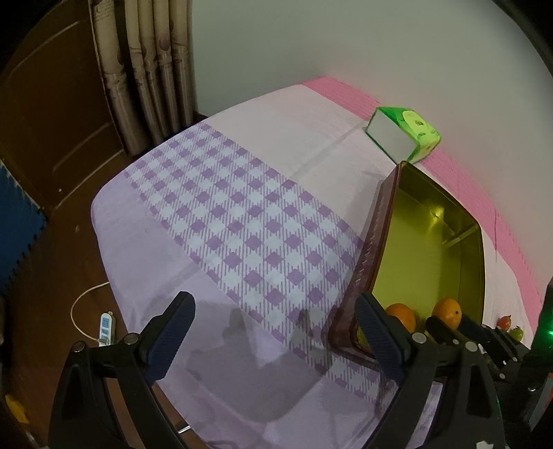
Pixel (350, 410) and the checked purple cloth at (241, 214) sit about 22.6 cm from each other.
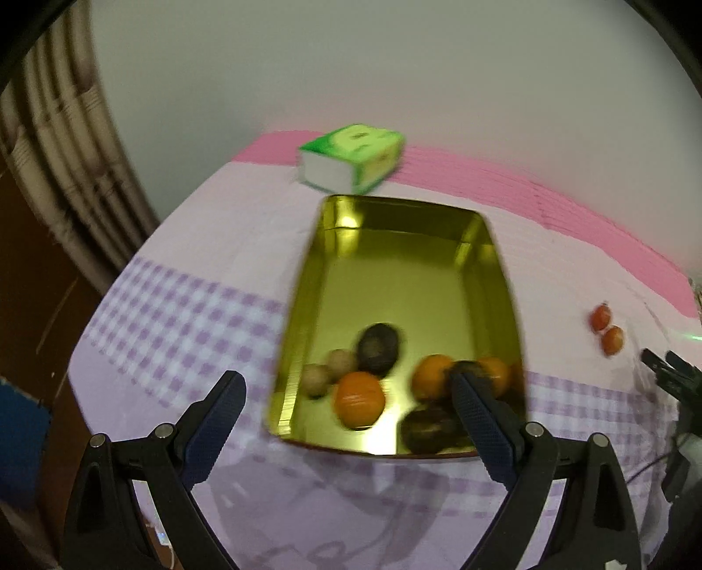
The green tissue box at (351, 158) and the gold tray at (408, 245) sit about 12.7 cm from each other.
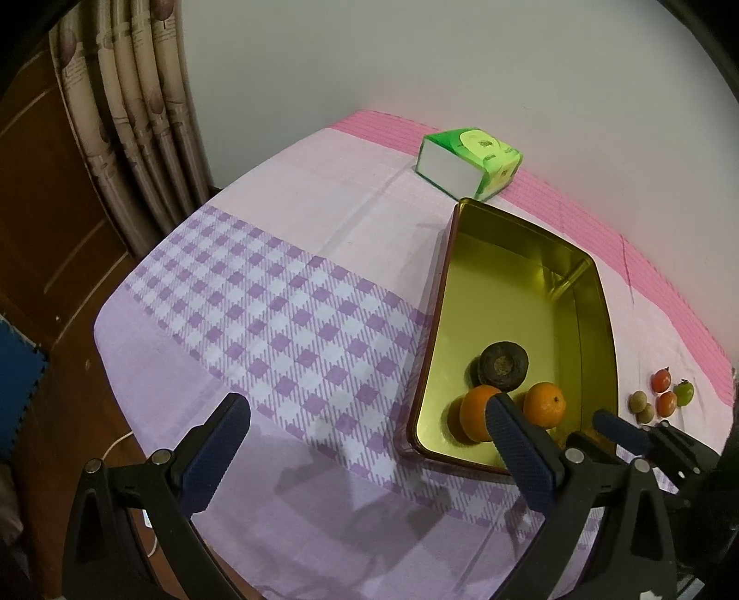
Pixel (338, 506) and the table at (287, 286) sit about 17.8 cm from each other.
